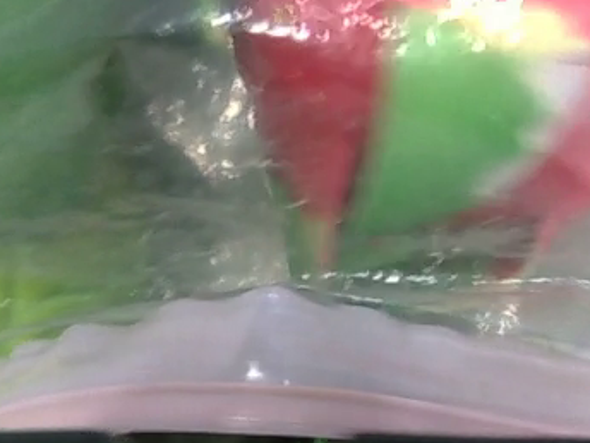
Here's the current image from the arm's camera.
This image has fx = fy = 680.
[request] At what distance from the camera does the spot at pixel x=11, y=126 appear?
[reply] Maybe 10.9 centimetres.
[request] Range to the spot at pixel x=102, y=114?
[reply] Roughly 10.5 centimetres from the viewpoint.
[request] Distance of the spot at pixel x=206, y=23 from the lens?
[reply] Close to 9.8 centimetres.
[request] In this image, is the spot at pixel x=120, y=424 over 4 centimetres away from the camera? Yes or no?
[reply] yes
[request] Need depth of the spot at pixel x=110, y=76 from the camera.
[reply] 10.4 centimetres from the camera.
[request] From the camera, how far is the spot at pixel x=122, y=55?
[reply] It's roughly 10.3 centimetres from the lens.
